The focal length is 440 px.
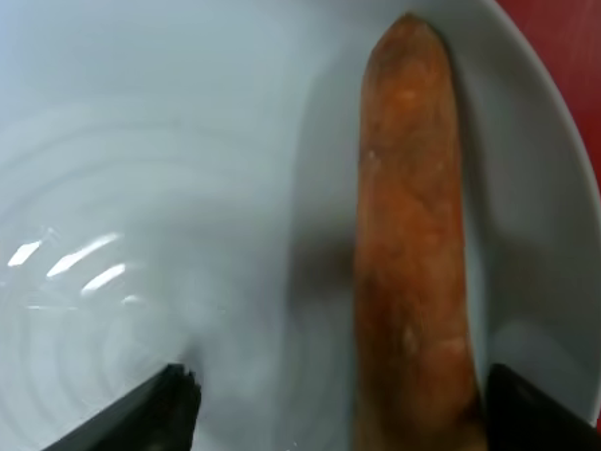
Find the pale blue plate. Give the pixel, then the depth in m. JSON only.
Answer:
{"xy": [113, 191], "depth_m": 0.090}

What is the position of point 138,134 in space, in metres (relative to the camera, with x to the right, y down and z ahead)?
(-0.031, -0.017, 0.087)

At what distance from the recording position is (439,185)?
0.240ft

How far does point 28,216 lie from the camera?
9.0cm

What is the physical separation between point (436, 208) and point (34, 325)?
0.084 meters

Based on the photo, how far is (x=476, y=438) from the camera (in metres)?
0.074

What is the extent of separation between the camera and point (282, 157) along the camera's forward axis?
0.294 feet

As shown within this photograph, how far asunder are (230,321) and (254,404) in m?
0.022

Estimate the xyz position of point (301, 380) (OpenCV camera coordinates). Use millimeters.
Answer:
(0, 36, 101)

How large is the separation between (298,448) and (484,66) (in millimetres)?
95

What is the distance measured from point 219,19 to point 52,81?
33 mm

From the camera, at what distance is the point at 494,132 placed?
8.3 cm

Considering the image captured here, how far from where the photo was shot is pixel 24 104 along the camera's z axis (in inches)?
3.35

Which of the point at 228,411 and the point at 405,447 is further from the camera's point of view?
the point at 228,411

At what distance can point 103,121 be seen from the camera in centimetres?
8.6

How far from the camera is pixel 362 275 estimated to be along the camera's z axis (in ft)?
0.253
